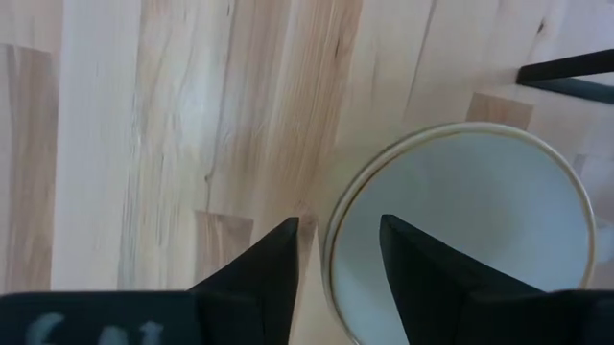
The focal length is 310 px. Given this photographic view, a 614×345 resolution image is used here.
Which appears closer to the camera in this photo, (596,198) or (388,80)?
(388,80)

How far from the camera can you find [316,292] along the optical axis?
233 millimetres

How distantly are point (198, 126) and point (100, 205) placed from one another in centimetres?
8.6

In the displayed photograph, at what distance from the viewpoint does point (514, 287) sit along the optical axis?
0.059 metres

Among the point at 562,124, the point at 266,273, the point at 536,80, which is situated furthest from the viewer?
the point at 562,124

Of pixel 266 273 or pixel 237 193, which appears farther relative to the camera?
pixel 237 193

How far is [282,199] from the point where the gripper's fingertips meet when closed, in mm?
111

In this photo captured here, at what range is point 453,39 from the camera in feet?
0.664

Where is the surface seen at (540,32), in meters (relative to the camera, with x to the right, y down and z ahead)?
(0.154, -0.096, 0.205)

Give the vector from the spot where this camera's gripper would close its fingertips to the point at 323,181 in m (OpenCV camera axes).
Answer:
(-0.001, -0.015, 0.106)

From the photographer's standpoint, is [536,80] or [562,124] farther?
[562,124]

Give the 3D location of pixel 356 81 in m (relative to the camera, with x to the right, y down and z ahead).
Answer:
(0.030, -0.062, 0.204)

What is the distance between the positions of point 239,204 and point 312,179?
5.3 centimetres

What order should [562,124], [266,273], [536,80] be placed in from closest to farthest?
[266,273] < [536,80] < [562,124]

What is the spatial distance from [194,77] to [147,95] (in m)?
0.032

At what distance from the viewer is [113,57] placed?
0.626 ft

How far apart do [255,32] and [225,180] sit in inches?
3.84

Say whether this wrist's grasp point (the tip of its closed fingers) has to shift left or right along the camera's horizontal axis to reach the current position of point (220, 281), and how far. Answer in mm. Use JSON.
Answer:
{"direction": "left", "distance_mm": 28}

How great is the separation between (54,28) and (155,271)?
0.167 m

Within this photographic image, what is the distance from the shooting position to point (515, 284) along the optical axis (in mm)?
60

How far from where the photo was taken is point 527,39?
206mm

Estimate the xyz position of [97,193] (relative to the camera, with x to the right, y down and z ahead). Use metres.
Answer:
(-0.143, 0.012, 0.207)

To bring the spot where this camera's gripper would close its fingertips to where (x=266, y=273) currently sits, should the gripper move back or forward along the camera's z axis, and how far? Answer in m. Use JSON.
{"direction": "back", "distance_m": 0.044}

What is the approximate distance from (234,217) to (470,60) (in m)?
0.192

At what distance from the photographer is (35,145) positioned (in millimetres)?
198

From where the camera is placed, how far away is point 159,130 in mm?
202

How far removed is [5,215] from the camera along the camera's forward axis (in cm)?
20.5
